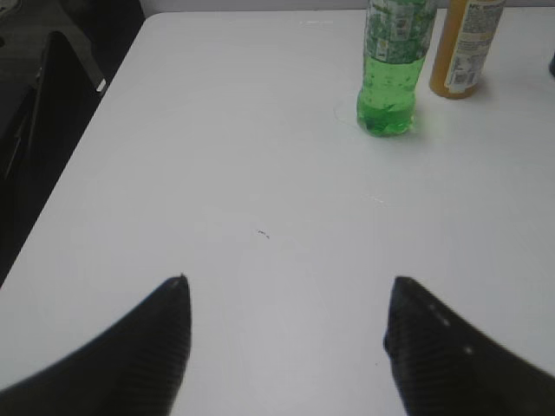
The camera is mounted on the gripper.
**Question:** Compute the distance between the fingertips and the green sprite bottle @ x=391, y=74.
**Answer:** Around 13.2 in.

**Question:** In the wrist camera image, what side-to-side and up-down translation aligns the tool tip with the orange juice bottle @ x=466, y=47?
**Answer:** Right 7.5 in; up 2.4 in.

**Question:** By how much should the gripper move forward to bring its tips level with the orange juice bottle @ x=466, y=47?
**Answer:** Around 14.6 in.

